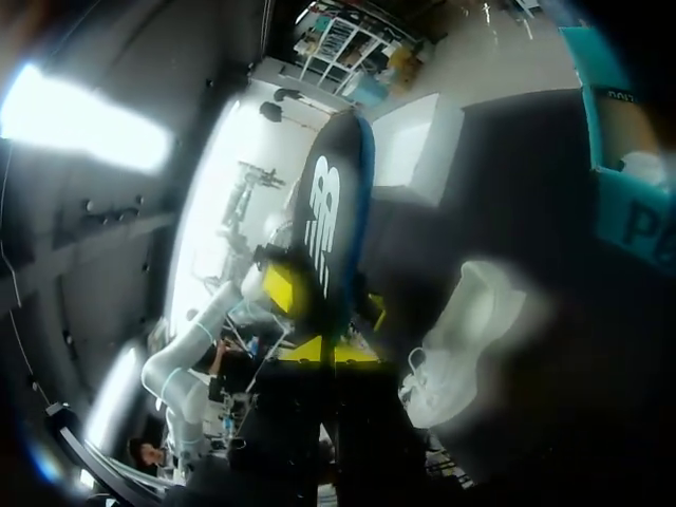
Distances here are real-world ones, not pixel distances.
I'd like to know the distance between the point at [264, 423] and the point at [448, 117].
Approximately 0.607 m.
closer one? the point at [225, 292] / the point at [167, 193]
The closer one is the point at [225, 292].
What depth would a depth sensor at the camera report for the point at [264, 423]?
Maybe 0.056 m.
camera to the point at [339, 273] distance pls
It's 0.096 m away.
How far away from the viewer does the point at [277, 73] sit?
The point at [277, 73] sits about 3.590 m away.
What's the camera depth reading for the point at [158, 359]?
Around 0.407 m.
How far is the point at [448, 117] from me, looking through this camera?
0.408 m or so.
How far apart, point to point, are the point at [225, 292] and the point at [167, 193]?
Somewhere around 4.102 m.
